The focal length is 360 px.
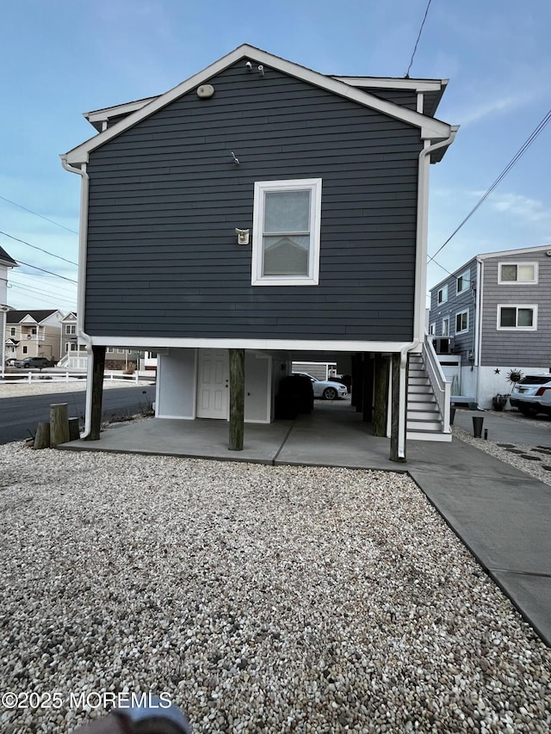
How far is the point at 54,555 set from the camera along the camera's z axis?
2.76m

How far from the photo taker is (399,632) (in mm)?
2020

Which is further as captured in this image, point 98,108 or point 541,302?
point 541,302

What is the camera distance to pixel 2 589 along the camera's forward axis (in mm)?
2342

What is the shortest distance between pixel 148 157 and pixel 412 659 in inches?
281

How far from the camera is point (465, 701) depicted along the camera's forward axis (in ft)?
5.24

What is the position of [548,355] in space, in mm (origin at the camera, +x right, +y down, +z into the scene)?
(10829, -443, 14375)

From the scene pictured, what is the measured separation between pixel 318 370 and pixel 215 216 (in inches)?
707

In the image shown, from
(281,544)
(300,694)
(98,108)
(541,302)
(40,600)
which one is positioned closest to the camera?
(300,694)

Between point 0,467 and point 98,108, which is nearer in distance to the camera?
point 0,467

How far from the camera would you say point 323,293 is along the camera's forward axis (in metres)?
5.54

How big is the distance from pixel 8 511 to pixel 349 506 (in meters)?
3.43

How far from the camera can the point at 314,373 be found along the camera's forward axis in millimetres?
23188

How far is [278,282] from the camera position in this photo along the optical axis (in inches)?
223

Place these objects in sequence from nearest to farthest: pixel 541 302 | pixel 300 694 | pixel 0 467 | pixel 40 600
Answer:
pixel 300 694
pixel 40 600
pixel 0 467
pixel 541 302

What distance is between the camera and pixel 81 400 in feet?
45.0

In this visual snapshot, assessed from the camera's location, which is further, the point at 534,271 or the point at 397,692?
the point at 534,271

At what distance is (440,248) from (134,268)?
14.6m

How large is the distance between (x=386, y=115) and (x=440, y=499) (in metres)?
5.32

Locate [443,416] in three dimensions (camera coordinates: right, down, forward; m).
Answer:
(3.53, 1.05, 7.61)

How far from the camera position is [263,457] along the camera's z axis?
5.57 m

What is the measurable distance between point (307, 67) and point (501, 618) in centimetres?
698

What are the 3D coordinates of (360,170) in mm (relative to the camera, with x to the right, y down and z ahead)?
(1271, -2942, 5438)
